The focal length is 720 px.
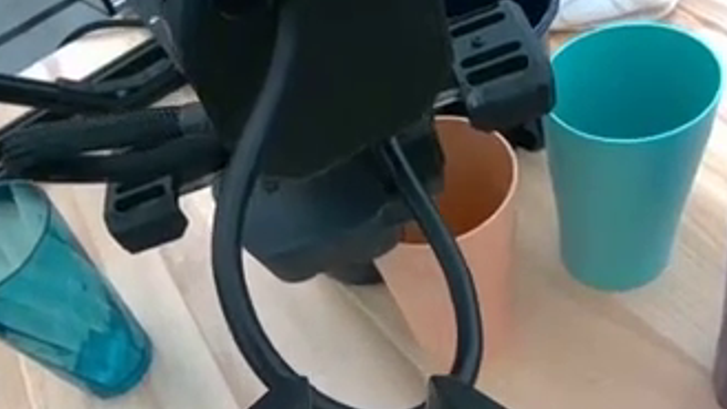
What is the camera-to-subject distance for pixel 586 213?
37.1 centimetres

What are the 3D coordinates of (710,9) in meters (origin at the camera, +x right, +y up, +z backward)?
(0.273, 0.151, -0.605)

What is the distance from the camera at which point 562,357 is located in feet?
1.312

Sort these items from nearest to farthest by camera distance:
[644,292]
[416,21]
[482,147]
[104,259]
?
1. [416,21]
2. [482,147]
3. [644,292]
4. [104,259]

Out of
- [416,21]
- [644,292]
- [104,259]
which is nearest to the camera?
[416,21]

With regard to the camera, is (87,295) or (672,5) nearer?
(87,295)

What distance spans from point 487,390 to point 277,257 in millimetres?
214

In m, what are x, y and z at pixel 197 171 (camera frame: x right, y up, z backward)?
(-0.067, 0.013, -0.288)

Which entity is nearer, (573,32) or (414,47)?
(414,47)

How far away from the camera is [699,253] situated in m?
0.422

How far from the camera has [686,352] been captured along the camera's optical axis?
38.5 cm

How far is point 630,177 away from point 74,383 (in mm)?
389

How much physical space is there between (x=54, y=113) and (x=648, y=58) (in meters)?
0.565

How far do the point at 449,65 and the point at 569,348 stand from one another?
264mm

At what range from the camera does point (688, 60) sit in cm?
35.0

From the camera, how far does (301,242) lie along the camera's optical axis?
225 mm

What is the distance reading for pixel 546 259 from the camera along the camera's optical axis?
44.2 centimetres

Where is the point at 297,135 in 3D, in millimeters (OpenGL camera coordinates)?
(-16, 16, -177)

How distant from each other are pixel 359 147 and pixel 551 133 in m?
0.184

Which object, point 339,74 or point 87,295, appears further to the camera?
point 87,295

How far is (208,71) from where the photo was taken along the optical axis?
0.527 ft

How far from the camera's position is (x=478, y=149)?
35.0 cm

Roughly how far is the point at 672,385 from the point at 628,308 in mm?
50
